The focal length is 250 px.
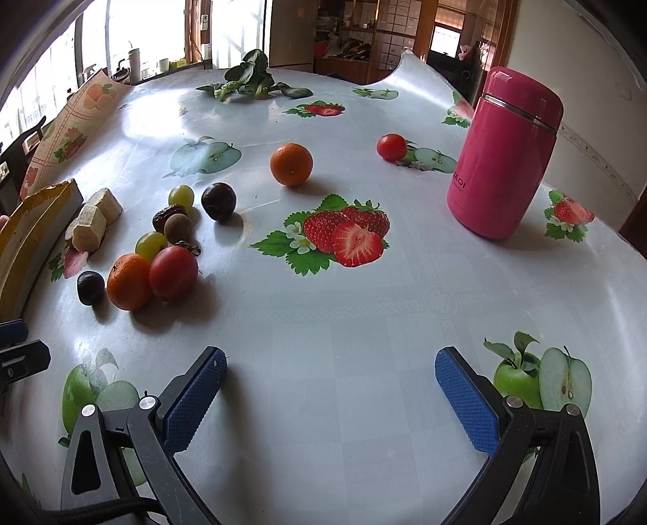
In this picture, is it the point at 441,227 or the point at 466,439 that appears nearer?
the point at 466,439

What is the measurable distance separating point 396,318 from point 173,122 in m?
0.398

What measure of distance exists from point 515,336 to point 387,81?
537 mm

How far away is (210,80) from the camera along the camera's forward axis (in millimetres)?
341

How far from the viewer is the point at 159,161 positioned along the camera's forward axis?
0.223 metres

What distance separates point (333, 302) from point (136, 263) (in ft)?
0.383

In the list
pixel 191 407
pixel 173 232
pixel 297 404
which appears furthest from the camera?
pixel 173 232

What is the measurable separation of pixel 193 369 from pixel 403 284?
0.116 m

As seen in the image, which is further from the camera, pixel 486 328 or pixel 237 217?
pixel 237 217

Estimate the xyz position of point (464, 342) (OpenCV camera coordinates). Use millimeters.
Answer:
(73, 35, 118)

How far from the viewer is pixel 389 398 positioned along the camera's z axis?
10.0 centimetres

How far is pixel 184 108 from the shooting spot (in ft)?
0.946

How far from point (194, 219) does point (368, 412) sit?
7.11 inches

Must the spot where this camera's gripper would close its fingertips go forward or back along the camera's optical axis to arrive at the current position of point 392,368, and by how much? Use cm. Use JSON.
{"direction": "back", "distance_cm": 2.0}

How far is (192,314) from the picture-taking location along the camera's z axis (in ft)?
0.400

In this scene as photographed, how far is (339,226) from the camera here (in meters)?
0.169

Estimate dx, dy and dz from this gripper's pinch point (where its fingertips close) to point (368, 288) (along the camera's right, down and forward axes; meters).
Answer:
(0.021, -0.030, 0.008)

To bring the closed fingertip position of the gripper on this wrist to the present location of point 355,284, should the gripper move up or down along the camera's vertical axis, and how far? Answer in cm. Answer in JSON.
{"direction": "up", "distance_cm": 3.3}

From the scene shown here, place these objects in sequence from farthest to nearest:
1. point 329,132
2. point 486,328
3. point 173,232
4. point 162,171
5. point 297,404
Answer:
1. point 329,132
2. point 162,171
3. point 173,232
4. point 486,328
5. point 297,404

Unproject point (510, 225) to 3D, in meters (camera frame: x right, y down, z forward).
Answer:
(0.142, -0.041, 0.155)

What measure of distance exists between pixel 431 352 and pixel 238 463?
105mm

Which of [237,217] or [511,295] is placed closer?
[511,295]

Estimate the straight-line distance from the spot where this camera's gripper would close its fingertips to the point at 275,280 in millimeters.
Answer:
48

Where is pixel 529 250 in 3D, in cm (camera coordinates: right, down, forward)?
(17.5, -2.4, 16.6)

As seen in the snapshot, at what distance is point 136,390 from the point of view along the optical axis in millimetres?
90

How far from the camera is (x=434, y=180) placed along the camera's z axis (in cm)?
22.1

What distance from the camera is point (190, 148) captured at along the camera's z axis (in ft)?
0.775
